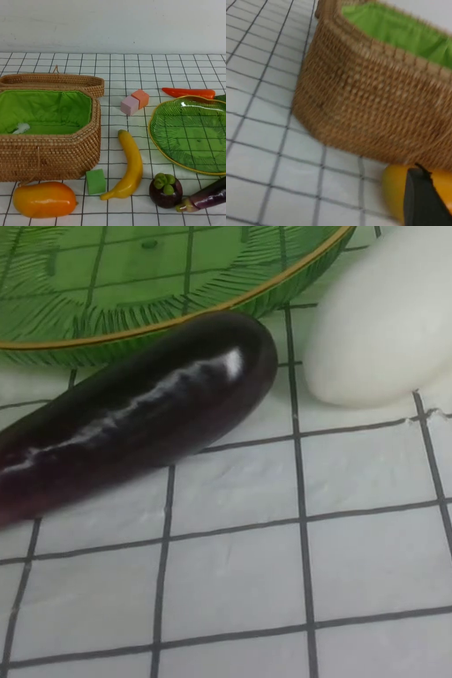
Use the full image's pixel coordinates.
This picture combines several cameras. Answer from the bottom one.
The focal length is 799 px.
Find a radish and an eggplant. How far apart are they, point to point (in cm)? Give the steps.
Radish: at (427, 298), depth: about 29.5 cm
Eggplant: at (93, 431), depth: about 27.8 cm
Gap across the image: about 12.8 cm
Depth gap = 29.5 - 27.8 = 1.7 cm
Total distance = sqrt(gap across the image^2 + depth gap^2) = sqrt(12.8^2 + 1.7^2) = 12.9 cm
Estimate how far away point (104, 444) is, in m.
0.28
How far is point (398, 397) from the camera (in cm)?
31.0
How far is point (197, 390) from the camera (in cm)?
28.2
